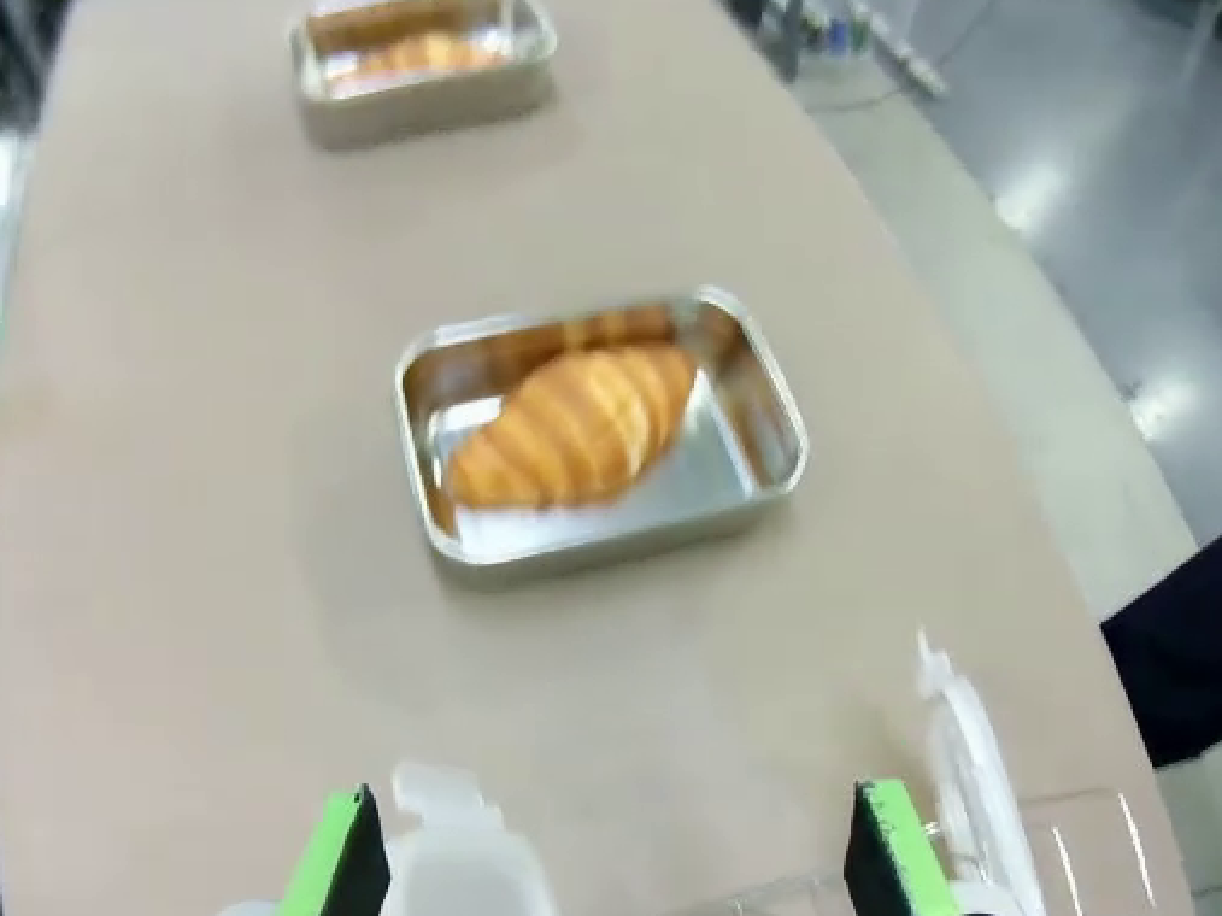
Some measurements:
Question: Tell me the width of the croissant @ (x=594, y=415) in the real world. A rough figure will do.
Answer: 7 cm.

Question: Report the longest visible dimension of the croissant @ (x=594, y=415). A rough figure will do.
Answer: 11 cm.

Question: Now find how far the container @ (x=738, y=454) is from the croissant @ (x=594, y=415). A rough figure will do.
Answer: 9 cm.

